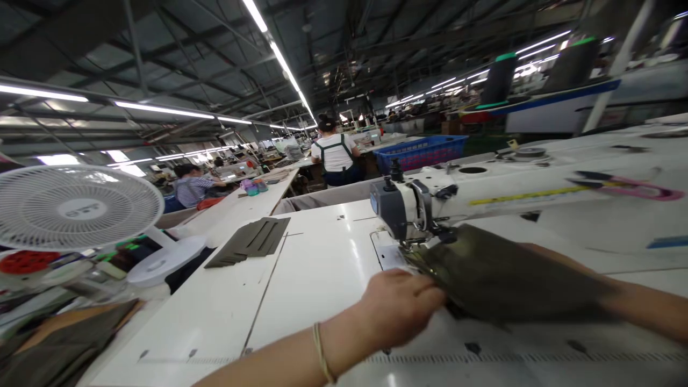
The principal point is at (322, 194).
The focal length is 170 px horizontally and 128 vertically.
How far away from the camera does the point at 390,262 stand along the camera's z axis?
1.130 feet

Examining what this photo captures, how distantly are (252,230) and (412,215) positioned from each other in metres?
0.54

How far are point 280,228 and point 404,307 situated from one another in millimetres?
483

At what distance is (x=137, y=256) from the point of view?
67.8cm

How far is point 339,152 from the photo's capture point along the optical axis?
4.880 ft

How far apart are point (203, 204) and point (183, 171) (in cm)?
102.6

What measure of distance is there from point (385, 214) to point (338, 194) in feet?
2.42

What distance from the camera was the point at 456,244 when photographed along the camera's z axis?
0.30 metres

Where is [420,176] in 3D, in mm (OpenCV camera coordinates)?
(150, -36, 258)

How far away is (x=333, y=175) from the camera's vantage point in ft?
5.37

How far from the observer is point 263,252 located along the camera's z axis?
1.572 ft

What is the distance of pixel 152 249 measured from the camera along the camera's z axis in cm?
69.5

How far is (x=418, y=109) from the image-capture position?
20.015 ft

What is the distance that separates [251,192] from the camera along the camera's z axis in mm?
1265

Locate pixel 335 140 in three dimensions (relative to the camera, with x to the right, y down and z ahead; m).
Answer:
(0.115, -0.622, 1.465)

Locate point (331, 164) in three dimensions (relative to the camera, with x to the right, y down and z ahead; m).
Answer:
(0.079, -0.355, 1.532)

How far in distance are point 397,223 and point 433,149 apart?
149.0cm

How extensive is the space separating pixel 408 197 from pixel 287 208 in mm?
816
